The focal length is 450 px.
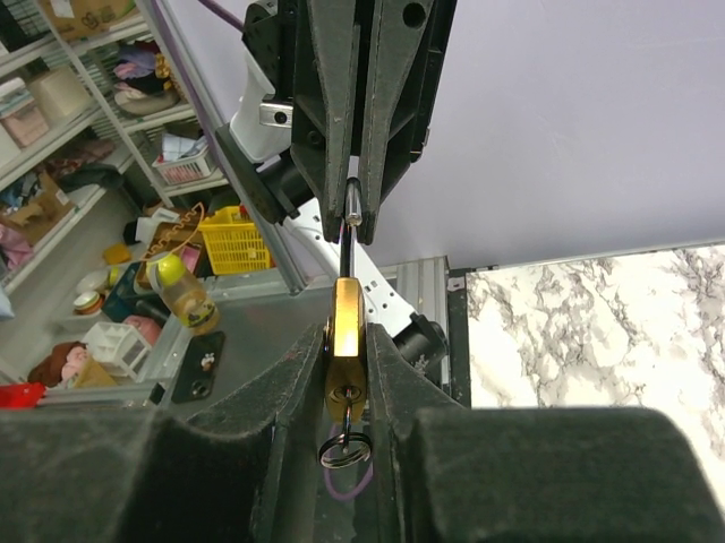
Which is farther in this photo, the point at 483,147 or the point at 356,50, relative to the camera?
the point at 483,147

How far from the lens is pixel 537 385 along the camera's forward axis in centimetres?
60.8

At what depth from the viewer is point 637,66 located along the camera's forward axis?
1.920 ft

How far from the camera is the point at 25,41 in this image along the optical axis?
1999 millimetres

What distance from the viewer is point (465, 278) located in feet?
2.63

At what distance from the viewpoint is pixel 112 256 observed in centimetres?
254.4

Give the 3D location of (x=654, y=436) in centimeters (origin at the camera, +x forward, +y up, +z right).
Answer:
(3.3, -1.2, 2.2)

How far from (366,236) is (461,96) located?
1.875 ft

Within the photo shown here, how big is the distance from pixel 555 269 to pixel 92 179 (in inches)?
91.04

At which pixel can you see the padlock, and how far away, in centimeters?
(346, 341), 12.3 centimeters

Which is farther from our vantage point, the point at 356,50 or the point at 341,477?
the point at 341,477

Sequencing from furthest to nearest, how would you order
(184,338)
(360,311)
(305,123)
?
1. (184,338)
2. (305,123)
3. (360,311)

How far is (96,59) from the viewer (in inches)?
82.92

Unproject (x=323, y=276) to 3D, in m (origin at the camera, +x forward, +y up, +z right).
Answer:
(0.905, -0.005, -0.085)

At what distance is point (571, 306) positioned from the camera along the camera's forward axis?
0.69 m

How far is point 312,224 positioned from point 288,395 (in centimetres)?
45.3

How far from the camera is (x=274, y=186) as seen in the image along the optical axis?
1.689 ft

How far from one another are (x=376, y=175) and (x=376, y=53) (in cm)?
4.4

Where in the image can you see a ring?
(342,451)
